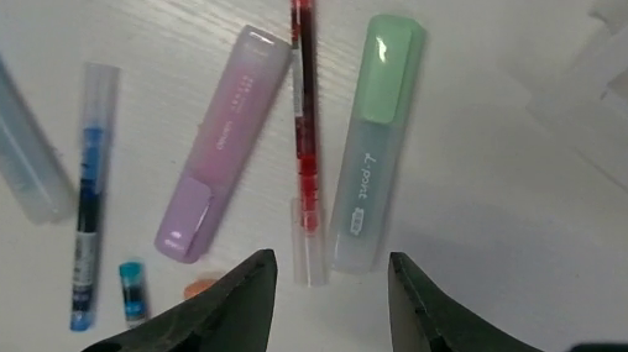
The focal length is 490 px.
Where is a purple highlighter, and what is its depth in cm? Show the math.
Position in the image: (256, 66)
Edges: (173, 259), (269, 35)
Apparent size = √((269 - 173)² + (259 - 35)²) = 244 px
Actual size ≈ 11.6 cm
Depth = focal length · actual size / apparent size = 490 · 11.6 / 244 = 23.3 cm
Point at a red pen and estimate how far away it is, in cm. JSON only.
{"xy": [305, 211], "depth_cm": 23.5}
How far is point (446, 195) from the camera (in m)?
0.230
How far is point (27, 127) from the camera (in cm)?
23.5
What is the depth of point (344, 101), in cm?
22.5
